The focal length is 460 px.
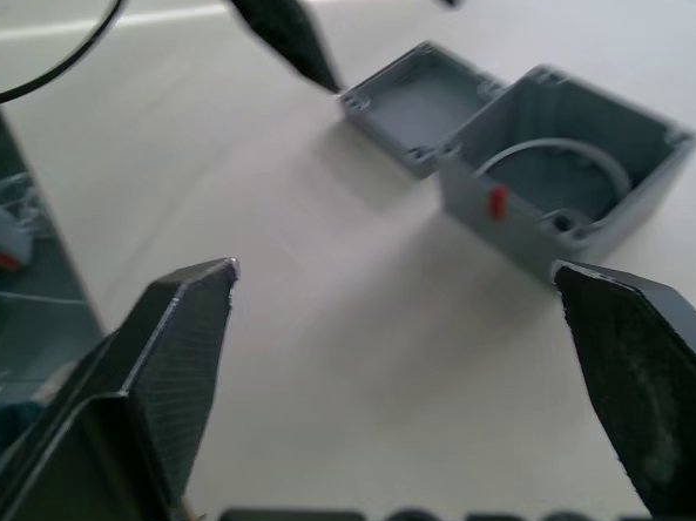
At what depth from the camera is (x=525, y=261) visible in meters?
0.203

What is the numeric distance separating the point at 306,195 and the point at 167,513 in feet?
0.702

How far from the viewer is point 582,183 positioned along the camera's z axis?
220 mm

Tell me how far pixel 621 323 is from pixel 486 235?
14.2 centimetres

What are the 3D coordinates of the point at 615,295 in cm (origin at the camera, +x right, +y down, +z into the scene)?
(4.7, 0.6, 8.1)

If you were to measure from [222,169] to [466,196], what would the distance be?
0.529 ft

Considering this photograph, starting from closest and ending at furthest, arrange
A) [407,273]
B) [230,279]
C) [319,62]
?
[230,279] → [319,62] → [407,273]

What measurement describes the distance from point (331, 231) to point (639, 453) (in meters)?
0.192

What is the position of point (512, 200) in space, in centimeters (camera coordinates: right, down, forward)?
(6.5, -2.4, 18.3)

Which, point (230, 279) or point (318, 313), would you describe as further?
point (318, 313)

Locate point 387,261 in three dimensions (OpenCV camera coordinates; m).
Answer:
(0.020, 0.000, 0.233)

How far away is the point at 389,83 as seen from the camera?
29.2cm

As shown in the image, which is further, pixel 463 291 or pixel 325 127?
pixel 325 127

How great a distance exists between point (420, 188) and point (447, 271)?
0.055 metres

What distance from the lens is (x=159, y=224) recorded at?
28.0 cm

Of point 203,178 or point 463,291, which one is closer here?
point 463,291

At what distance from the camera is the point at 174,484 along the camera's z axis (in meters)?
0.069

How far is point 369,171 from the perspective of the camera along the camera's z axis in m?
0.267

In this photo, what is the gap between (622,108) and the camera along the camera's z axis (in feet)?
0.644

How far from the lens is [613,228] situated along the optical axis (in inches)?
6.98

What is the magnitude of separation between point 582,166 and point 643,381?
17.9 cm

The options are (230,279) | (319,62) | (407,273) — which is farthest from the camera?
(407,273)

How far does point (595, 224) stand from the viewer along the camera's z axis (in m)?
0.172
